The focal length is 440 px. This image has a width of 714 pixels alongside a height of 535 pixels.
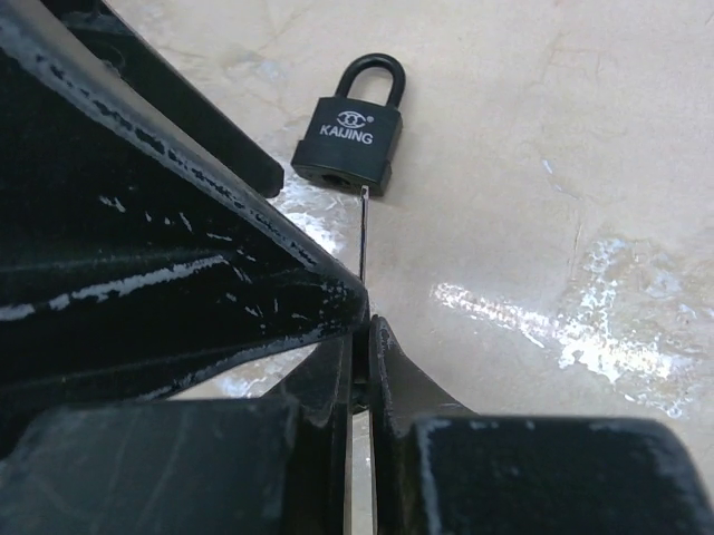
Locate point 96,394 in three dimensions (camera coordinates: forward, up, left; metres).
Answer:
(0.070, -0.019, 0.044)

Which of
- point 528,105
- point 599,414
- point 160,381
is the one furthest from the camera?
point 528,105

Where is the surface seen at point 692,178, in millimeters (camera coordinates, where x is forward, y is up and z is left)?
(233, 51, -176)

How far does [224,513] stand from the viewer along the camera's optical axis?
2.9 cm

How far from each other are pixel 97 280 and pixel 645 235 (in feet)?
0.837

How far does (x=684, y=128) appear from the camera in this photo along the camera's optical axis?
0.783 feet

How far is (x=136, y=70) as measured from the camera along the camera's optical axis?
0.393 ft

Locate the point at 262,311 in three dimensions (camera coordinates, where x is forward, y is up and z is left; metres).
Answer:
(0.084, -0.007, 0.020)

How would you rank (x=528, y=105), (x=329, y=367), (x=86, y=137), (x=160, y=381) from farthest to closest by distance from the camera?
1. (x=528, y=105)
2. (x=329, y=367)
3. (x=160, y=381)
4. (x=86, y=137)

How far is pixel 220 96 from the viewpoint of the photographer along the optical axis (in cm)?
30.5

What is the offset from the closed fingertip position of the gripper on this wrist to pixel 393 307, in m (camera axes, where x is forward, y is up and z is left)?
(0.105, -0.001, -0.017)

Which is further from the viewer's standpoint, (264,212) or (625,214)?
(625,214)

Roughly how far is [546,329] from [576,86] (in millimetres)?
144

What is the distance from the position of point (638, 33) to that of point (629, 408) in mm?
213

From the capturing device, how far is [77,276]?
63 mm

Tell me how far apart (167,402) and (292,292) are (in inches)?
2.01

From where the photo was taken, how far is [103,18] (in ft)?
0.366

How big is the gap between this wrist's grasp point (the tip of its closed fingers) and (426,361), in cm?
10.6

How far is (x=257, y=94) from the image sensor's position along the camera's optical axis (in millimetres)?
299

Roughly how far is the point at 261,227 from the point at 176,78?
0.080m

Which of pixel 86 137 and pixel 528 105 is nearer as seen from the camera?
pixel 86 137

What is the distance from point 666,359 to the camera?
221 mm

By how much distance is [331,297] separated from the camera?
0.090 metres

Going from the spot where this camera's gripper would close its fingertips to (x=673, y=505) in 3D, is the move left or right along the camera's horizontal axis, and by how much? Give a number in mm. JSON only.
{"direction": "right", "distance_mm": 22}

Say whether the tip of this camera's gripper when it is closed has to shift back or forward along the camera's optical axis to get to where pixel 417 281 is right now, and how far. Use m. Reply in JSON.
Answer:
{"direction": "forward", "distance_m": 0.104}

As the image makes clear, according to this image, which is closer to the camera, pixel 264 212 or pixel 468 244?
pixel 264 212

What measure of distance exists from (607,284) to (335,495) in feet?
0.718
